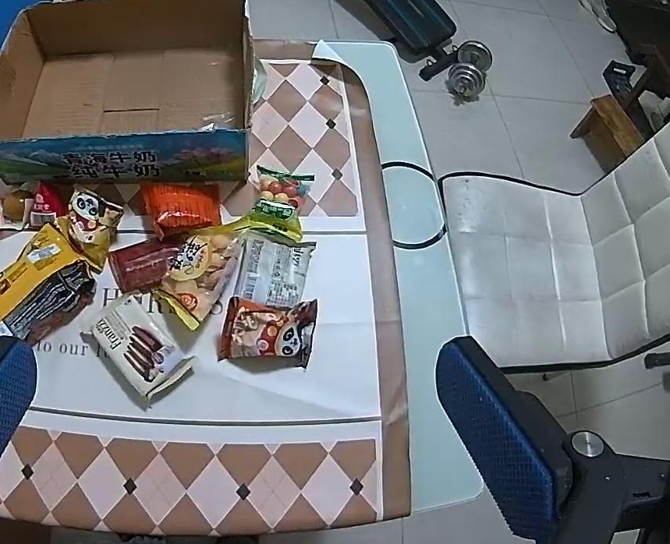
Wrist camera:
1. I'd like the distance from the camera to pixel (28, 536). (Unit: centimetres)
86.9 cm.
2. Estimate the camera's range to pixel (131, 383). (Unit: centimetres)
45.5 cm.
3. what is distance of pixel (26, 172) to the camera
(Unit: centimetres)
50.0 cm.
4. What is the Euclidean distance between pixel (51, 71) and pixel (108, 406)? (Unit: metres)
0.504 m.
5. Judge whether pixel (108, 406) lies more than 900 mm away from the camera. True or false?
False.
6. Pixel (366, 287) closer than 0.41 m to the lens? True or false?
False.
